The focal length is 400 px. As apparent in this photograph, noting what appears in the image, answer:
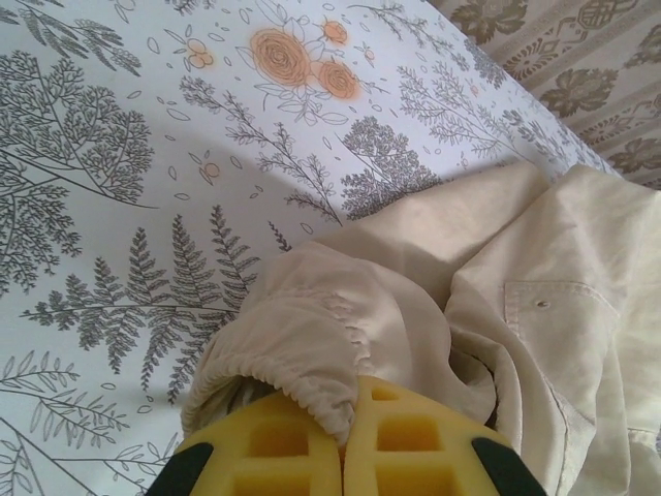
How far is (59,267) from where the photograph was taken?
15.9 cm

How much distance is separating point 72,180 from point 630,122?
21.05 inches

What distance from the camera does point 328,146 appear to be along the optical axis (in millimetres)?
249

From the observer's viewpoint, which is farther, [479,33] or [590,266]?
[479,33]

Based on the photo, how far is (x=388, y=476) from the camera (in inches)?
2.28

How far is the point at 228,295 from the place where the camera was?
193 mm

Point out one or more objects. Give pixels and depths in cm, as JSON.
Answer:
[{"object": "beige garment", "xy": [537, 310], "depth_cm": 24.1}]

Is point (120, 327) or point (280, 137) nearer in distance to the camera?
point (120, 327)

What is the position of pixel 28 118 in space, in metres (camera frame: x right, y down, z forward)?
(-0.128, -0.054, 0.166)

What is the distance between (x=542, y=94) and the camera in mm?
435

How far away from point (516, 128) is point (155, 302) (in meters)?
0.351

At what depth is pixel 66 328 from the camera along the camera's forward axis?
15.6cm

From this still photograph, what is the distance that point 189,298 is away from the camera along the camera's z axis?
0.600 ft

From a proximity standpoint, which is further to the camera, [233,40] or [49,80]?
[233,40]

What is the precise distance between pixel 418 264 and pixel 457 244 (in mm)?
38

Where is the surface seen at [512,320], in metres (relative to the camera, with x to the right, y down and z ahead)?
(0.107, 0.043, 0.239)

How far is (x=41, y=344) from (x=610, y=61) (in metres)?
0.498

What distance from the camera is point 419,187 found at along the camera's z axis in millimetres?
285
